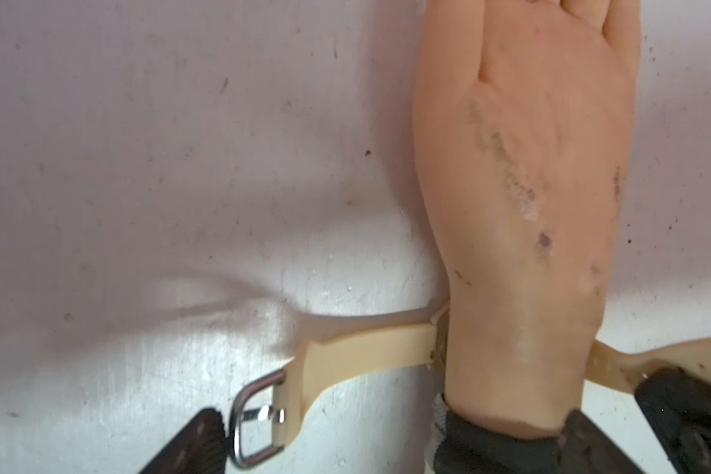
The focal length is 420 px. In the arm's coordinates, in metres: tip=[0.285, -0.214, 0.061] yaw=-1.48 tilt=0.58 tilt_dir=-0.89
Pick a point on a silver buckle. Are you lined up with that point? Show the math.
Silver buckle: pixel (259, 428)
Spot straight below the gripper: (314, 344)
Error right in the picture ≈ -0.017 m
Error up in the picture ≈ -0.024 m
Picture right, in the arm's axes = (cos(yaw), sin(yaw)) = (cos(-1.48), sin(-1.48)) = (0.091, -0.996)
Picture up, in the arm's axes = (-sin(yaw), cos(yaw)) = (0.996, 0.091)
Move = error right × picture right + error up × picture up = -0.017 × (0.091, -0.996) + (-0.024) × (0.996, 0.091) = (-0.025, 0.015) m
Target = tip + move = (0.285, -0.214) + (-0.025, 0.015) = (0.260, -0.199) m
Length of the move = √((-0.025)² + 0.015²) = 0.029 m
Lined up (within 0.02 m)? 0.029 ≥ 0.02, so no
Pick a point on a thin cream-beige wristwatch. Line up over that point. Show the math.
Thin cream-beige wristwatch: pixel (367, 350)
Spot straight below the gripper: (314, 344)
Error right in the picture ≈ 0.019 m
Error up in the picture ≈ -0.007 m
Picture right, in the arm's axes = (cos(yaw), sin(yaw)) = (cos(-1.48), sin(-1.48)) = (0.091, -0.996)
Picture up, in the arm's axes = (-sin(yaw), cos(yaw)) = (0.996, 0.091)
Move = error right × picture right + error up × picture up = 0.019 × (0.091, -0.996) + (-0.007) × (0.996, 0.091) = (-0.005, -0.020) m
Target = tip + move = (0.285, -0.214) + (-0.005, -0.020) = (0.280, -0.234) m
Length of the move = √((-0.005)² + (-0.020)²) = 0.021 m
Already lined up (within 0.02 m)? 0.021 ≥ 0.02, so no
